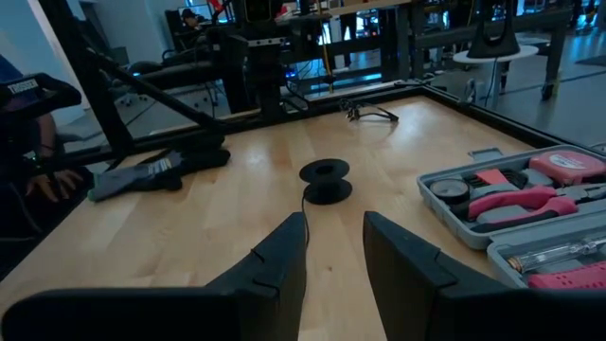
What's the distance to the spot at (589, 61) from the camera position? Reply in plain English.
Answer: Relative to the camera, the spot at (589, 61) sits at a depth of 329.0 centimeters.
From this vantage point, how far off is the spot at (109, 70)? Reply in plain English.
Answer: Judging by eye, the spot at (109, 70) is 62.7 centimeters from the camera.
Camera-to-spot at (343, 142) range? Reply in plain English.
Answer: The camera sees the spot at (343, 142) at a depth of 56.3 centimeters.
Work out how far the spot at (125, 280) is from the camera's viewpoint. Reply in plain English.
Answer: The distance from the camera to the spot at (125, 280) is 32.8 centimeters.
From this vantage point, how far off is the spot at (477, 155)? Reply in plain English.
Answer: The depth of the spot at (477, 155) is 38.4 centimeters.
